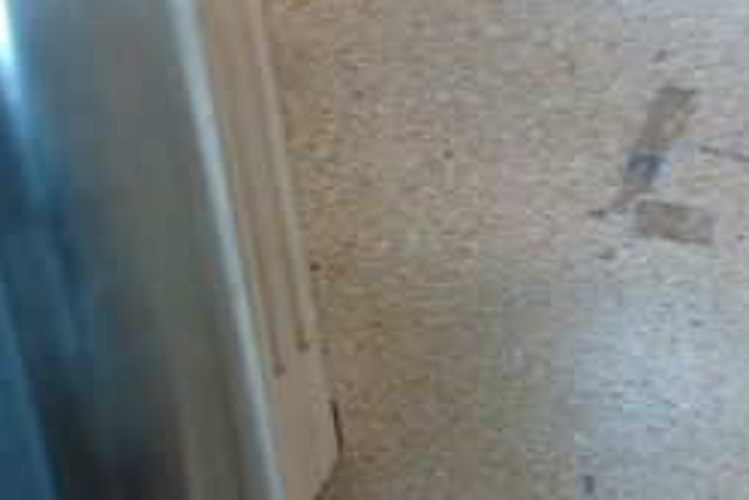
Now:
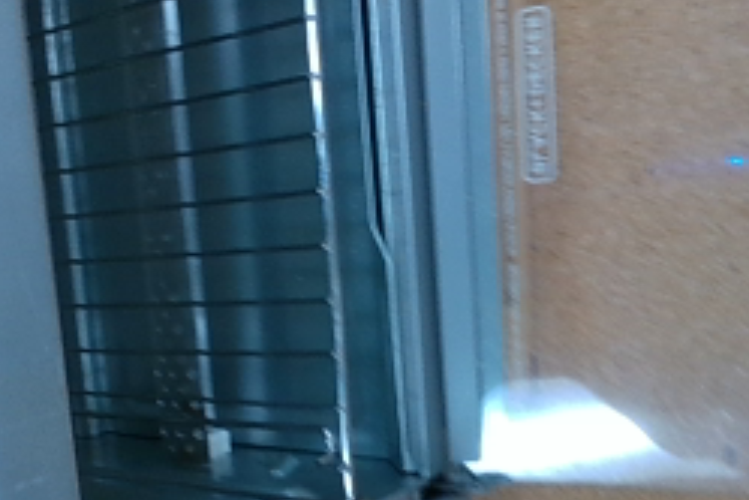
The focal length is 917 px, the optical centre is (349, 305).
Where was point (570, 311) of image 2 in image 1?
[371, 341]
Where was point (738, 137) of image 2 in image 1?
[553, 102]
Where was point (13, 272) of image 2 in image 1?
out of view
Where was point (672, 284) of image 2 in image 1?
[494, 291]
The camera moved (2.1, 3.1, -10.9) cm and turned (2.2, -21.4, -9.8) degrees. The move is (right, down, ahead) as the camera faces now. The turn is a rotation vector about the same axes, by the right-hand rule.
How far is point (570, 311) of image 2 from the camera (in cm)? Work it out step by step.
Match in image 1: (371, 341)
Lens distortion: small
With the camera's turn undone = (371, 341) rotated by (-2.2, 21.4, 9.8) degrees = (722, 416)
Parallax in x = 722 - 570 = 152 px
Pixels from centre = 722 - 349 = 373 px
Depth = (focal length * move right - pixels from centre * move ahead) / parallax = (917 * 2.1 - 373 * (-10.9)) / 152 = (1925.7 - (-4065.7)) / 152 = 5991.4 / 152 = 39.4 cm
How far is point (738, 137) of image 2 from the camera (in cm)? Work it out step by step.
Match in image 1: (553, 102)
Lens distortion: small
With the camera's turn undone = (553, 102) rotated by (-2.2, 21.4, 9.8) degrees = (998, 182)
Parallax in x = 998 - 738 = 260 px
Pixels from centre = 998 - 349 = 649 px
Depth = (focal length * move right - pixels from centre * move ahead) / parallax = (917 * 2.1 - 649 * (-10.9)) / 260 = (1925.7 - (-7074.1)) / 260 = 8999.8 / 260 = 34.6 cm
